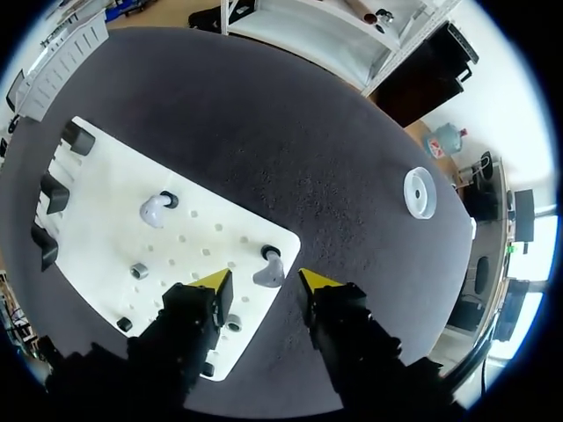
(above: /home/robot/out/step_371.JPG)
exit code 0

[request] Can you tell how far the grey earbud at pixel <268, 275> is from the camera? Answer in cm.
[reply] approximately 9.7 cm
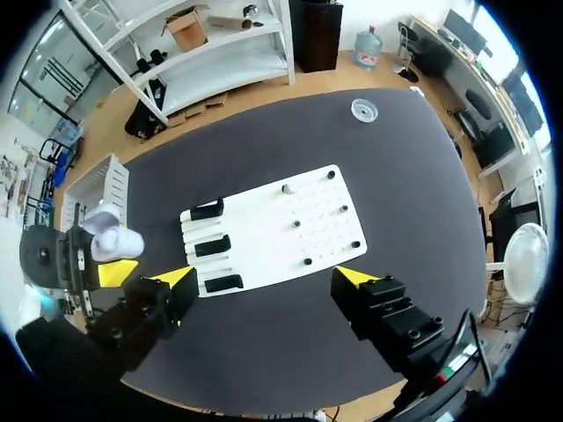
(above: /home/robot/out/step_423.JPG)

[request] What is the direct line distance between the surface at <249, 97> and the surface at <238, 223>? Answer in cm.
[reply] approximately 138.1 cm
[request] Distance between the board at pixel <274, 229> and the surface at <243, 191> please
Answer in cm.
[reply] approximately 8.9 cm
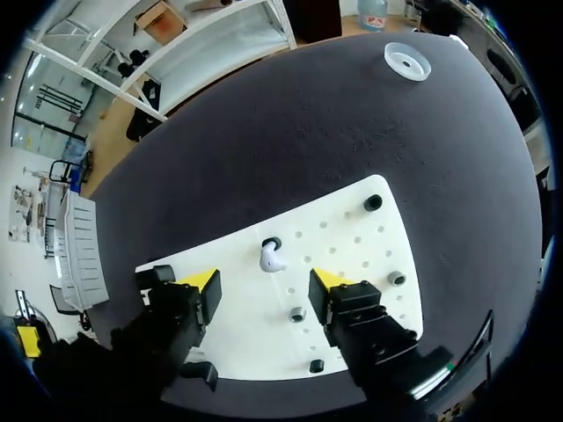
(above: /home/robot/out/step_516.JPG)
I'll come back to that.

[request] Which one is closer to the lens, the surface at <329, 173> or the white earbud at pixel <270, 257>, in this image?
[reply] the white earbud at pixel <270, 257>
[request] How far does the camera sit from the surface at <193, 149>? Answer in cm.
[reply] approximately 19.3 cm
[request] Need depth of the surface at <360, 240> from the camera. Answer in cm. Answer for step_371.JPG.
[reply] approximately 15.3 cm
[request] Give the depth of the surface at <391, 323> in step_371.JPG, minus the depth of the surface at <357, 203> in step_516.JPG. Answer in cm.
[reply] 2.0 cm
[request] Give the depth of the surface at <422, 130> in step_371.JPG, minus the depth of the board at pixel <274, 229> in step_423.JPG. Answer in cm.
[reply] 94.2 cm
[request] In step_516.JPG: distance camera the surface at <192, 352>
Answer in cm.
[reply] approximately 15.5 cm
